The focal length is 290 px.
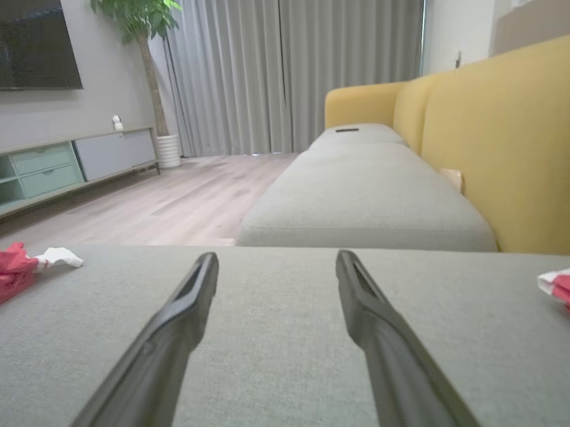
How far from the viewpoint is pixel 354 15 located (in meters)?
3.30

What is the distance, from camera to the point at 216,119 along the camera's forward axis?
4023mm

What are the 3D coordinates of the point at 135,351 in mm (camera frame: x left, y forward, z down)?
(35, 64, 32)

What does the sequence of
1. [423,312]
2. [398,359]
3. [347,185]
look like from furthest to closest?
[347,185] > [423,312] > [398,359]

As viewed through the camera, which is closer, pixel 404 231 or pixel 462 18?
pixel 404 231

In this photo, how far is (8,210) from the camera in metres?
1.69

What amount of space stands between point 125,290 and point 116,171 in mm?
2620

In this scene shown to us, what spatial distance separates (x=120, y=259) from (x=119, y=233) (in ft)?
4.42

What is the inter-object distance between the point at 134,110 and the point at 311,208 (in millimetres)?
3386

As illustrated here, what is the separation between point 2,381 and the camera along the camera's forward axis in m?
0.23

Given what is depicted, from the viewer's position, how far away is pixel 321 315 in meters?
0.28

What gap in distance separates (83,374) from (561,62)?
0.80 m

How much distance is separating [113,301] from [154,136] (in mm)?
3168

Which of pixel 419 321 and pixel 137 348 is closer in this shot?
pixel 137 348

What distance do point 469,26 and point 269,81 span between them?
235.6 cm

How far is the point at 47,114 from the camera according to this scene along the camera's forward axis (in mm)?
2346

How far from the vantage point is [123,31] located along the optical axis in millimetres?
3093

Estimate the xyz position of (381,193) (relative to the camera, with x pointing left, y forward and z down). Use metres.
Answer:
(-0.234, 0.728, -0.049)

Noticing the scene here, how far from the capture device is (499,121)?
2.203ft

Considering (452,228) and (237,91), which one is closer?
(452,228)

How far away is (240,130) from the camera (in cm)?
400.7

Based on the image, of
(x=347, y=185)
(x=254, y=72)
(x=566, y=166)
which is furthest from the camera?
(x=254, y=72)

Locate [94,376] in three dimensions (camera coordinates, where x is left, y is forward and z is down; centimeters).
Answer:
(16.5, 23.3, 14.2)
